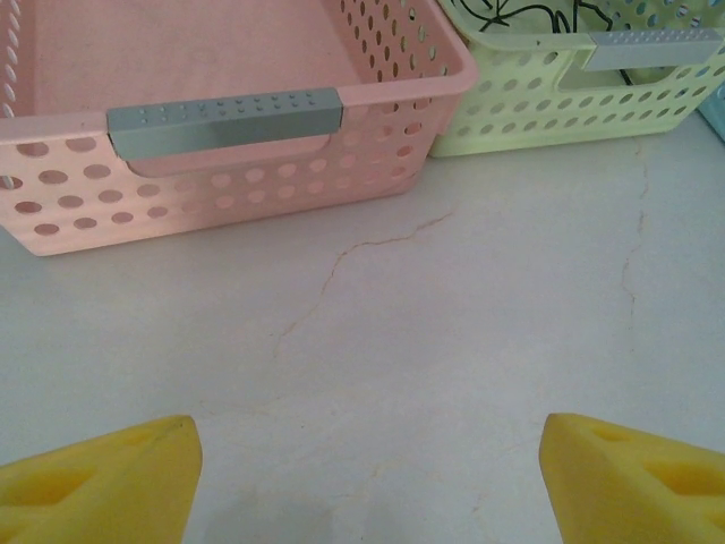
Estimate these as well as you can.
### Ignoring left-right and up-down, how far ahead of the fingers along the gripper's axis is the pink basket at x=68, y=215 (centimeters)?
10.3 cm

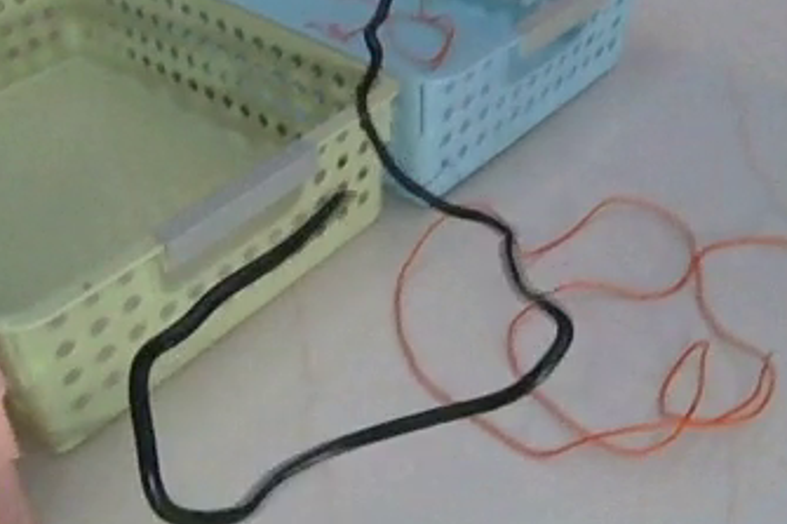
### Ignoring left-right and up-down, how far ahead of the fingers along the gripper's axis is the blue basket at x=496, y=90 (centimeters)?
36.9 cm

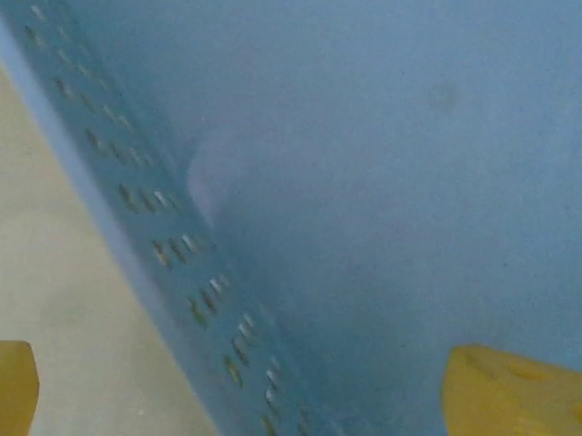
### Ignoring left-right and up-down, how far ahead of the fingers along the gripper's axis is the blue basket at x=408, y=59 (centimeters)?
11.9 cm

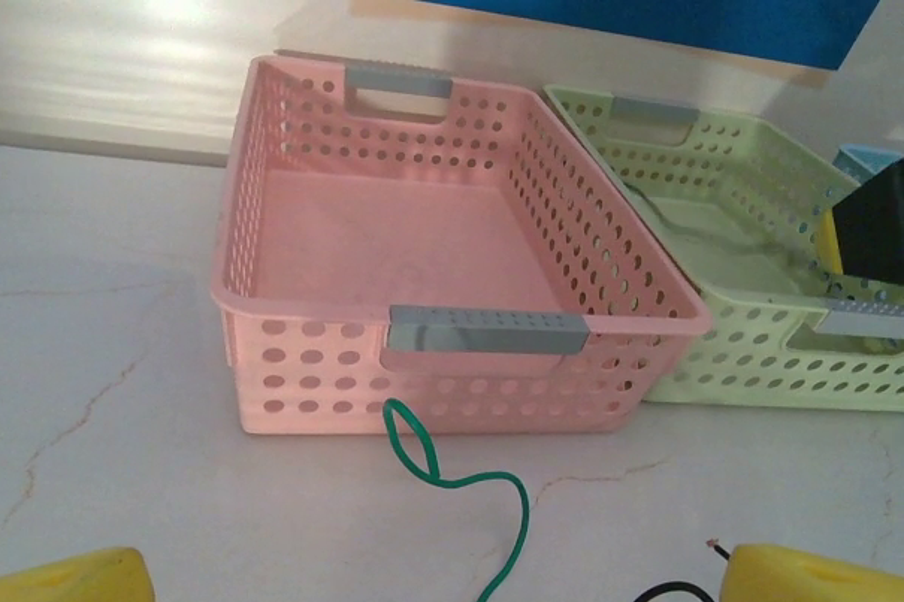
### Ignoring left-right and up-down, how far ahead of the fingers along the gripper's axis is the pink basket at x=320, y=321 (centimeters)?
12.6 cm

